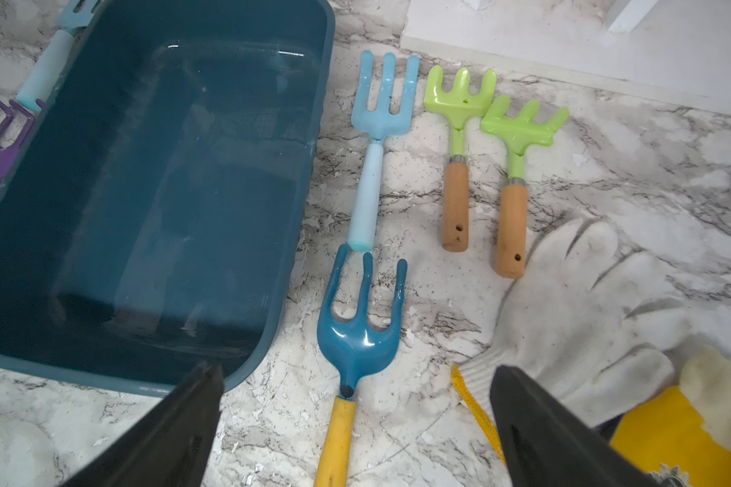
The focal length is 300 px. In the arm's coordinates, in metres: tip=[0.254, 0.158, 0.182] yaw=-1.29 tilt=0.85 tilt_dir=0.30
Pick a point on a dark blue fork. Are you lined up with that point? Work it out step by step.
Dark blue fork: pixel (353, 345)
Where the gripper would land, going straight down: (355, 363)
Error right in the picture ~ -0.001 m
Error up in the picture ~ 0.013 m
Picture right, in the arm's axes = (cos(yaw), sin(yaw)) = (cos(-1.29), sin(-1.29)) = (0.277, -0.961)
Picture up, in the arm's axes = (-sin(yaw), cos(yaw)) = (0.961, 0.277)
Move = error right * picture right + error up * picture up = -0.001 * (0.277, -0.961) + 0.013 * (0.961, 0.277) = (0.012, 0.005) m
Target = tip + move = (0.254, 0.158) + (0.012, 0.005) = (0.266, 0.163) m
Distance to move = sqrt(0.012**2 + 0.005**2) = 0.013 m
Lined up (within 0.02 m)? 0.013 < 0.02, so yes
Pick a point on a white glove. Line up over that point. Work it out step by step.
White glove: pixel (582, 303)
Where the gripper would land, going straight down: (355, 363)
Error right in the picture ~ 0.193 m
Error up in the picture ~ 0.043 m
Picture right, in the arm's axes = (cos(yaw), sin(yaw)) = (cos(-1.29), sin(-1.29)) = (0.277, -0.961)
Picture up, in the arm's axes = (-sin(yaw), cos(yaw)) = (0.961, 0.277)
Move = error right * picture right + error up * picture up = 0.193 * (0.277, -0.961) + 0.043 * (0.961, 0.277) = (0.095, -0.174) m
Target = tip + move = (0.254, 0.158) + (0.095, -0.174) = (0.349, -0.016) m
Distance to move = sqrt(0.095**2 + (-0.174)**2) = 0.198 m
Lined up already (within 0.02 m)? 0.198 >= 0.02, so no
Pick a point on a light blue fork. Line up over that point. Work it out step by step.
Light blue fork: pixel (374, 144)
Where the gripper would land, going straight down: (355, 363)
Error right in the picture ~ 0.021 m
Error up in the picture ~ 0.187 m
Picture right, in the arm's axes = (cos(yaw), sin(yaw)) = (cos(-1.29), sin(-1.29)) = (0.277, -0.961)
Picture up, in the arm's axes = (-sin(yaw), cos(yaw)) = (0.961, 0.277)
Move = error right * picture right + error up * picture up = 0.021 * (0.277, -0.961) + 0.187 * (0.961, 0.277) = (0.186, 0.032) m
Target = tip + move = (0.254, 0.158) + (0.186, 0.032) = (0.440, 0.190) m
Distance to move = sqrt(0.186**2 + 0.032**2) = 0.189 m
Lined up already (within 0.02 m)? 0.189 >= 0.02, so no
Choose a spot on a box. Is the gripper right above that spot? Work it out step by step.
Box: pixel (125, 182)
Where the gripper would land, going straight down: (355, 363)
Error right in the picture ~ -0.237 m
Error up in the picture ~ 0.157 m
Picture right, in the arm's axes = (cos(yaw), sin(yaw)) = (cos(-1.29), sin(-1.29)) = (0.277, -0.961)
Picture up, in the arm's axes = (-sin(yaw), cos(yaw)) = (0.961, 0.277)
Move = error right * picture right + error up * picture up = -0.237 * (0.277, -0.961) + 0.157 * (0.961, 0.277) = (0.085, 0.271) m
Target = tip + move = (0.254, 0.158) + (0.085, 0.271) = (0.339, 0.429) m
Distance to move = sqrt(0.085**2 + 0.271**2) = 0.284 m
Lined up (within 0.02 m)? 0.284 >= 0.02, so no
